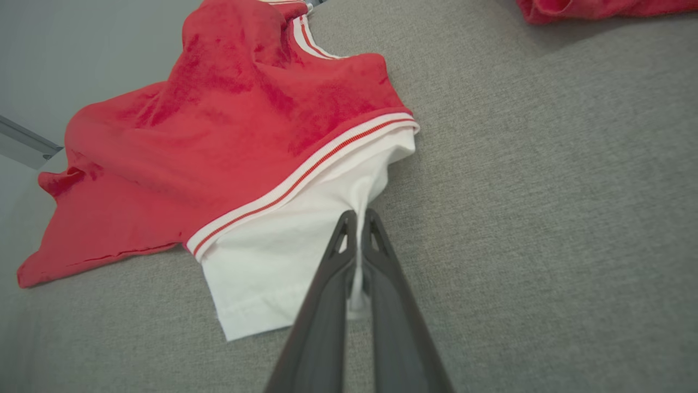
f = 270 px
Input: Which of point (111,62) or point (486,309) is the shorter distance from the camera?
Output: point (486,309)
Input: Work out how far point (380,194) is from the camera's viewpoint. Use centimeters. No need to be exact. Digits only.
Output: 16
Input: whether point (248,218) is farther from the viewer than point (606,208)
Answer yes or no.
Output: Yes.
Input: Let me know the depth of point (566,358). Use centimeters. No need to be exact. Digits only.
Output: 11
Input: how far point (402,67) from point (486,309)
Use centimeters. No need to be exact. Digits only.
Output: 17
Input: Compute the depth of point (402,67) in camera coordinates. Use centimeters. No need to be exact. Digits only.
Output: 20
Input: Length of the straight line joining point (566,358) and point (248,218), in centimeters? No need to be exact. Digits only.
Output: 17
